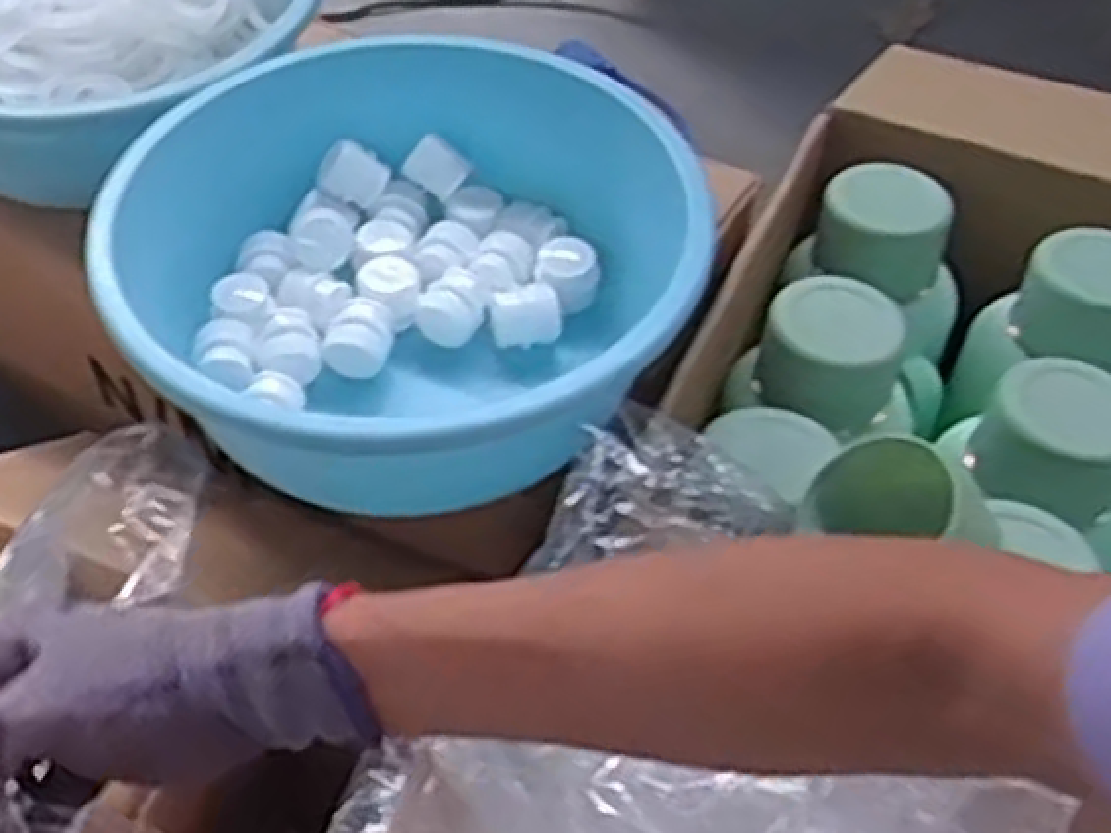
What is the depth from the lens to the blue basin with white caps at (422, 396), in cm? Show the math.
Edges: (82, 257), (714, 257)
Real span parallel to the image plane ≈ 41.4 cm
Apparent span = 714 − 82 = 632 px
Focal length ≈ 1240 px
Depth = focal length × real span / apparent span = 1240 × 41.4 / 632 = 81.2 cm
